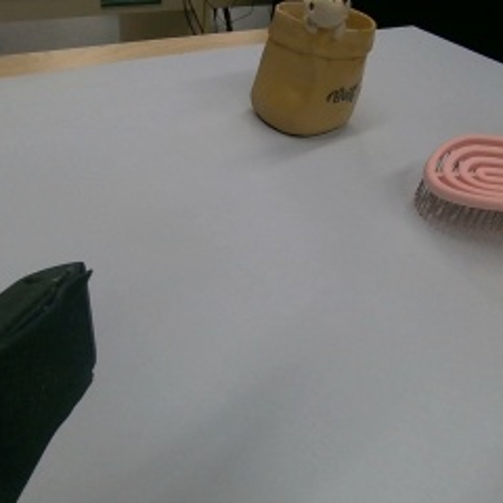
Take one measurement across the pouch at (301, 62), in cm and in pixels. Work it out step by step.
Actual size ≈ 7.4 cm
Opposite edges: (262, 52), (361, 79)
Size in the image = √((361 − 262)² + (79 − 52)²) = 103 px
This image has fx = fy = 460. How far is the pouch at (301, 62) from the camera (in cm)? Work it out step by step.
Depth = focal length × actual size ÷ size in the image = 460 × 7.4 ÷ 103 = 33.0 cm
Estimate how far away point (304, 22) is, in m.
0.289
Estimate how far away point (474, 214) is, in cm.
29.1
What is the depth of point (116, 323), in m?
0.191
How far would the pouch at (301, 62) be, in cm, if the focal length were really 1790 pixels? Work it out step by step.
Depth = focal length × actual size ÷ size in the image = 1790 × 7.4 ÷ 103 = 128.6 cm
